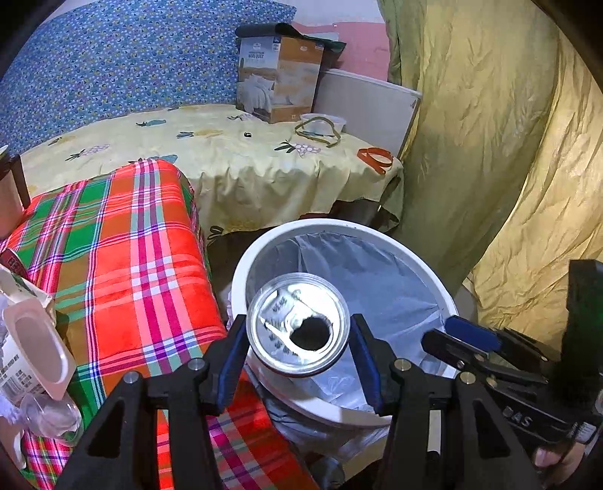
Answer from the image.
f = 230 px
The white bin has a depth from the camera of 25.3cm.
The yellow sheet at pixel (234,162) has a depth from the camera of 54.6cm.
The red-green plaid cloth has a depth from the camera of 18.4cm.
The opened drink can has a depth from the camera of 10.0cm.
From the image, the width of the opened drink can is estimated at 4.7cm.
